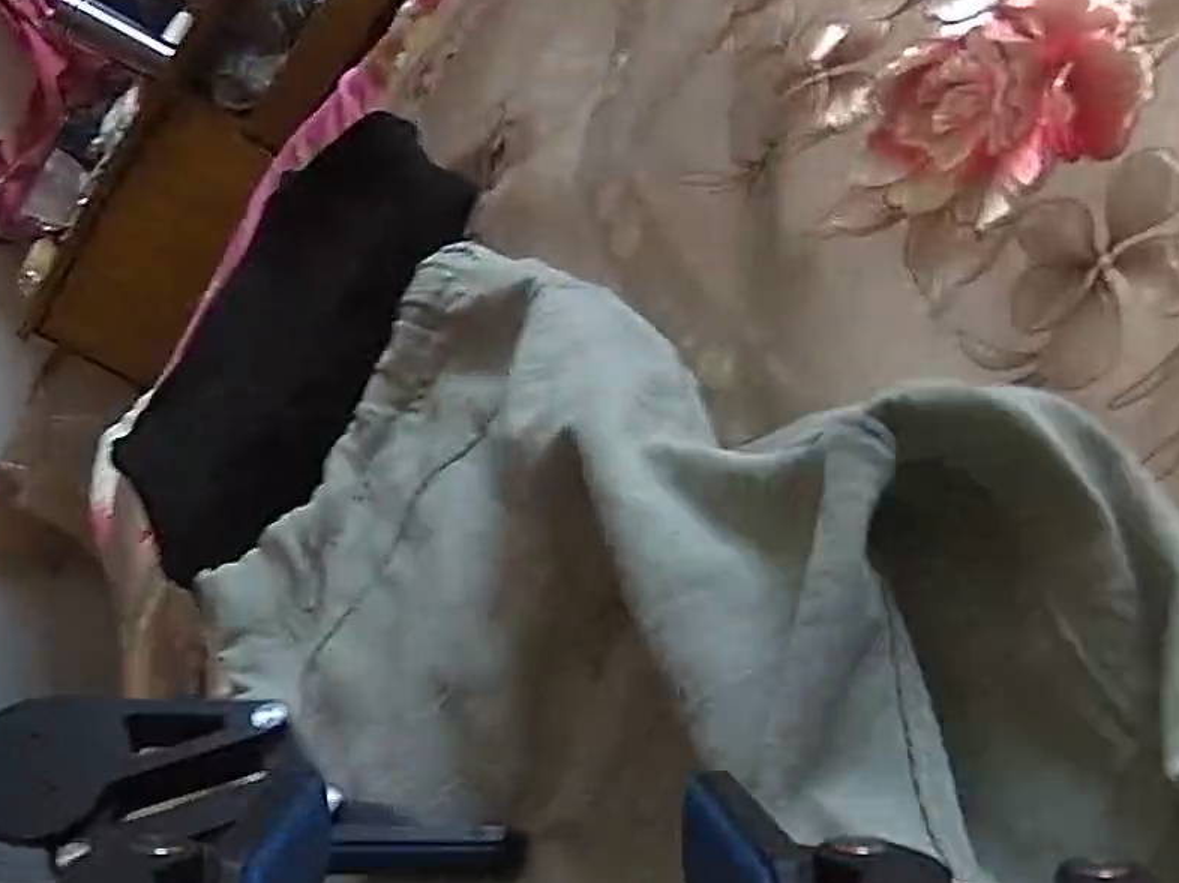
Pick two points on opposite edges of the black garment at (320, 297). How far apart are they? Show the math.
Physical size ≈ 23.7 cm
Edges: (159, 557), (418, 141)
Size in pixels = √((418 - 159)² + (557 - 141)²) = 490 px
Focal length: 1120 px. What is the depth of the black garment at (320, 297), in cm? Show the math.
Depth = focal length · physical size / size in pixels = 1120 · 23.7 / 490 = 54.2 cm
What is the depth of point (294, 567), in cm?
39.1
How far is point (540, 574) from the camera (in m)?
0.276
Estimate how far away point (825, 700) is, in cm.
14.9
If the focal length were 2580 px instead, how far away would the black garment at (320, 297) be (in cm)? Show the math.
Depth = focal length · physical size / size in pixels = 2580 · 23.7 / 490 = 124.8 cm
